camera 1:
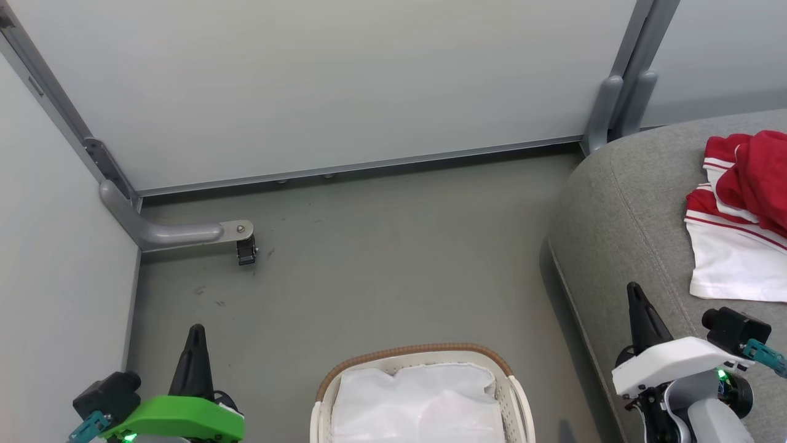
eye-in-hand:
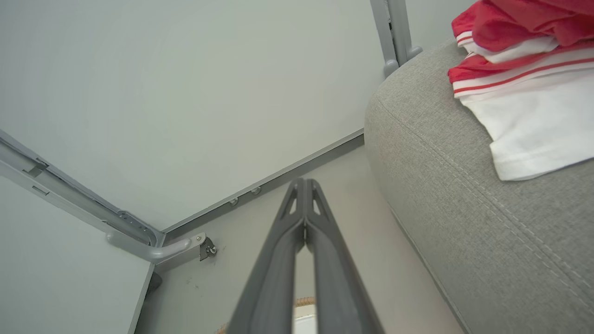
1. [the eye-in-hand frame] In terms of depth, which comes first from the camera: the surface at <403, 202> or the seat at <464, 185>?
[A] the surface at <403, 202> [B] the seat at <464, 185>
B
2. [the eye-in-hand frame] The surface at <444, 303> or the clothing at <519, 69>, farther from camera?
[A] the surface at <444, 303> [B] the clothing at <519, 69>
A
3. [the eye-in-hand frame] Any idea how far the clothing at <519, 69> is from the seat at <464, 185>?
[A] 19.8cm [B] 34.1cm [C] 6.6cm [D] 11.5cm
D
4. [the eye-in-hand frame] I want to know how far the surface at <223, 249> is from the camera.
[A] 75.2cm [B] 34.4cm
A
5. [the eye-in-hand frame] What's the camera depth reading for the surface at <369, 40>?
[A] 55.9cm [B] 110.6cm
A
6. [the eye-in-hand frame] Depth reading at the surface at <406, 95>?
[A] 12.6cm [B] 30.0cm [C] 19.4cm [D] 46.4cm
B
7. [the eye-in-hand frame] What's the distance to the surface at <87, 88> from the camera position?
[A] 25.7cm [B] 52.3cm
B
